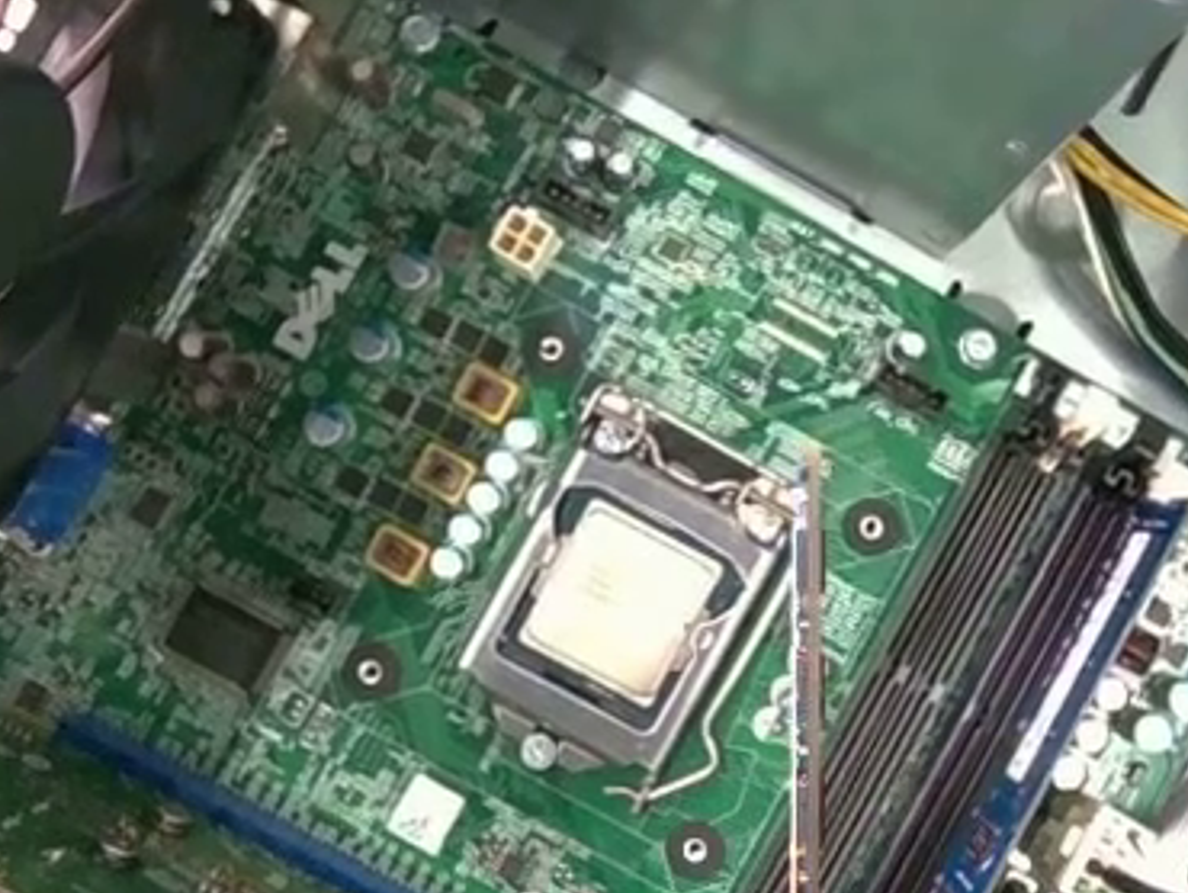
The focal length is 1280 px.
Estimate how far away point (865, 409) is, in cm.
26.5
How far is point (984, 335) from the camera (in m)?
0.264
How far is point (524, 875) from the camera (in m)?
0.259
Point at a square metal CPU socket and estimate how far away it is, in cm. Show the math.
Location: (640, 576)
Edges: (554, 736), (709, 444)
Size in pixels = sqrt((709 - 554)^2 + (736 - 444)^2) = 331 px
Real size: about 6.7 cm
Distance from the camera = focal length * real size / size in pixels = 1280 * 6.7 / 331 = 25.9 cm
